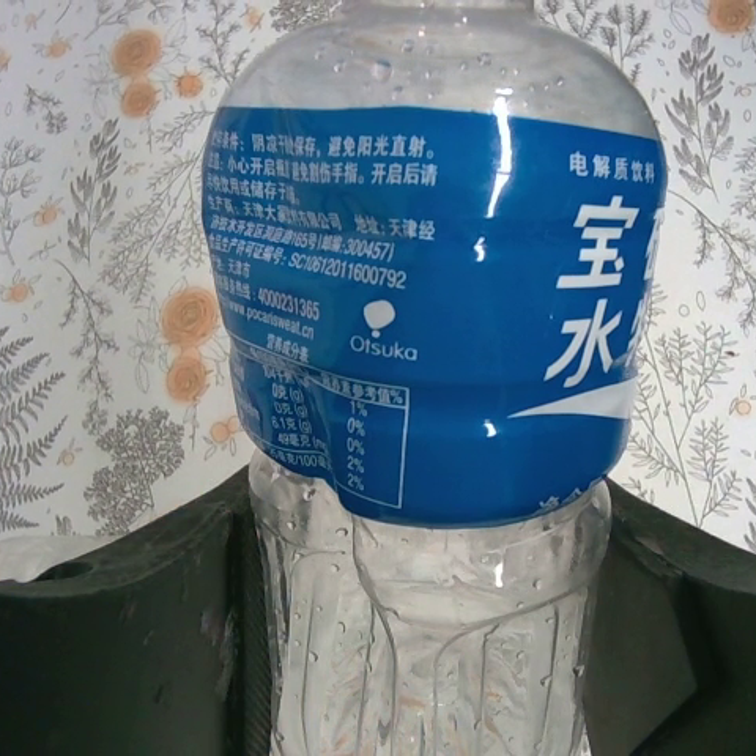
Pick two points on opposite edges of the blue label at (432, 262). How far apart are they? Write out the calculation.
Physical size: about 4.5 cm
Edge pixels: (428, 523), (435, 110)
Size in the image = sqrt((435 - 428)^2 + (523 - 110)^2) = 413 px
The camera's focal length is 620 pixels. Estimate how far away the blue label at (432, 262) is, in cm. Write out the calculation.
Depth = focal length * physical size / size in the image = 620 * 4.5 / 413 = 6.8 cm
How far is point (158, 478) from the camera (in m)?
0.38
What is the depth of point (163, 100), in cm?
43.8
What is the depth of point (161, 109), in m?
0.44
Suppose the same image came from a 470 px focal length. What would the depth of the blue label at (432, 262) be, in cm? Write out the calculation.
Depth = focal length * physical size / size in the image = 470 * 4.5 / 413 = 5.1 cm
